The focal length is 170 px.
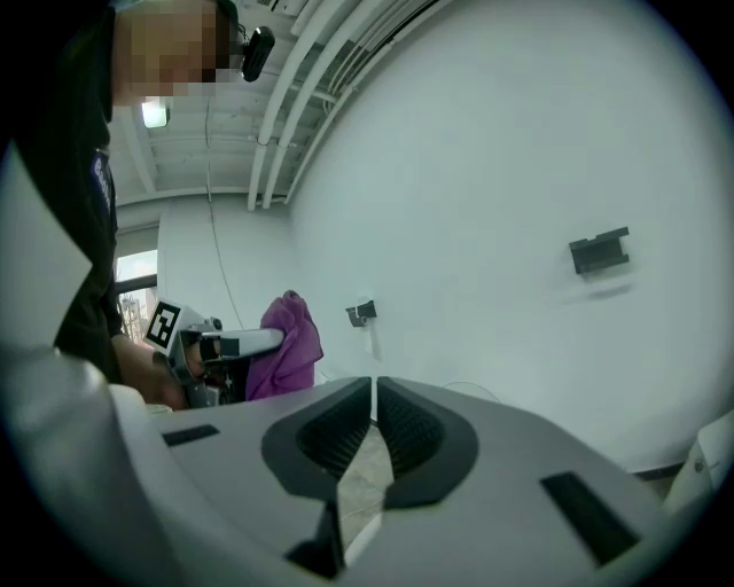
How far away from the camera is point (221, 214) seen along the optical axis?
1526 millimetres

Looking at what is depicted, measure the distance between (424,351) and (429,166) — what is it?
86.7cm

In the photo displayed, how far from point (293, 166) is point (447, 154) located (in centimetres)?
204.9

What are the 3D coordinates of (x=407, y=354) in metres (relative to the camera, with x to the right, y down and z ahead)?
(0.200, 0.351, 0.910)

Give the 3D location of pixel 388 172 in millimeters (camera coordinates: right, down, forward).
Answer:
(89, -630, 806)

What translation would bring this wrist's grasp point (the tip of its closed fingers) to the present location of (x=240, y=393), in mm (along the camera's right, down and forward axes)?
(-164, 81, 67)

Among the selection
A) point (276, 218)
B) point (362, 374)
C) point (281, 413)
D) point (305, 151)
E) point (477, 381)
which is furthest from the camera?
point (276, 218)

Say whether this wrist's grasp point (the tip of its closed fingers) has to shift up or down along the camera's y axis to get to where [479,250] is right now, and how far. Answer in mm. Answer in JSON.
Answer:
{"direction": "up", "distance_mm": 204}

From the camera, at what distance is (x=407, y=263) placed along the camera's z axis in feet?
2.695

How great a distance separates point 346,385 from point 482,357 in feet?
2.365

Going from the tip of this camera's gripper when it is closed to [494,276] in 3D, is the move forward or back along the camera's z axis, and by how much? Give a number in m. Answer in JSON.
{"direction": "forward", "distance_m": 0.433}

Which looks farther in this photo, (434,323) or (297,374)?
(434,323)

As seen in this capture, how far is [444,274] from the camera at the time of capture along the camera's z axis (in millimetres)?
689

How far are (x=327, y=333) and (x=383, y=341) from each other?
2.374 ft

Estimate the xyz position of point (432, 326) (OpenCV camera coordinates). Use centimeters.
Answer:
(28.6, 16.2, 76.8)

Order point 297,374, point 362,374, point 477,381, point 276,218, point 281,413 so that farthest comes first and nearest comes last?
point 276,218, point 362,374, point 477,381, point 297,374, point 281,413

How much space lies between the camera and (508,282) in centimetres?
50.6

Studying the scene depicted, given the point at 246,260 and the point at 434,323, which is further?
the point at 246,260

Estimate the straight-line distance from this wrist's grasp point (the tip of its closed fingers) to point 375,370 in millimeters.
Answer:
1149

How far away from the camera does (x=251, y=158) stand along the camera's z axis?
1387mm

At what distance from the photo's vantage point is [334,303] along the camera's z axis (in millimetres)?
1402

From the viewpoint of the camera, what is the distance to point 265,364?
0.575 feet

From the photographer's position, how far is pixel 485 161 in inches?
18.41

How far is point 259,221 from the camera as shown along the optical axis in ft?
5.844

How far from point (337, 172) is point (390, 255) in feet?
2.676

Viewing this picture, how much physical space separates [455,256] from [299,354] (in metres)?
0.650

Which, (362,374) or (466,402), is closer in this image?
(466,402)
